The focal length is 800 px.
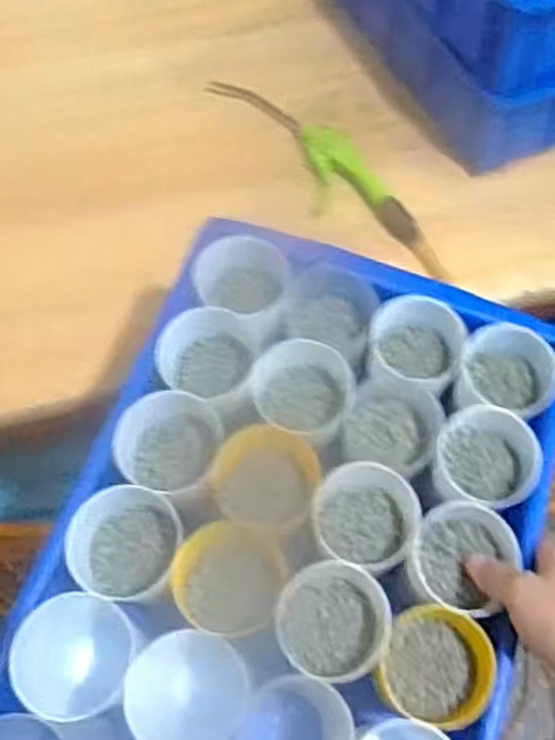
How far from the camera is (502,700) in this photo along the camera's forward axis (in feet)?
1.455

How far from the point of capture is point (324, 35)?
3.068 feet

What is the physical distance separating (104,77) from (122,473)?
2.159 feet

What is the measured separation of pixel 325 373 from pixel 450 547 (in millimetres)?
142

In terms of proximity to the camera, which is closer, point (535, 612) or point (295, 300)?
point (535, 612)

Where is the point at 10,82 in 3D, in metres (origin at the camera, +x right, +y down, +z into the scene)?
(-0.320, -0.348, 1.001)

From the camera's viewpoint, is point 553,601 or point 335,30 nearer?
point 553,601

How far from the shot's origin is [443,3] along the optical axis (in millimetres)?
748

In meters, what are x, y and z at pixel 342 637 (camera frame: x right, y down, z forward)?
(0.039, 0.160, 0.481)

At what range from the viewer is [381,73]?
2.937ft

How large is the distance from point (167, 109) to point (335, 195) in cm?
27.2

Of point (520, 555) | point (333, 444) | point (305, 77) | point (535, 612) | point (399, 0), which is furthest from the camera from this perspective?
point (305, 77)

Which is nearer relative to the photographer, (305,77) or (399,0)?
(399,0)

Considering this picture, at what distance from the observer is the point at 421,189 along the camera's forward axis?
81.4 cm

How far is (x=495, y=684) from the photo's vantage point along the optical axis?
449 mm

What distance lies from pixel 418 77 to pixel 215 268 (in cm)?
43.5

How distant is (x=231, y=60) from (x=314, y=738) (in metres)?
0.753

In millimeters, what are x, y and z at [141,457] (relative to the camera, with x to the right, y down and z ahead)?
(-86, 56, 528)

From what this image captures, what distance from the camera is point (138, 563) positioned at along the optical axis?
1.635 ft

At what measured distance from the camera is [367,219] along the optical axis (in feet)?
2.509

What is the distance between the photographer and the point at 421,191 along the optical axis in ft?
2.662

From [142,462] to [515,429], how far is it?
241 mm

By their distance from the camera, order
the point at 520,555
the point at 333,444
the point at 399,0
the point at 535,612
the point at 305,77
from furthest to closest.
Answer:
the point at 305,77 → the point at 399,0 → the point at 333,444 → the point at 520,555 → the point at 535,612
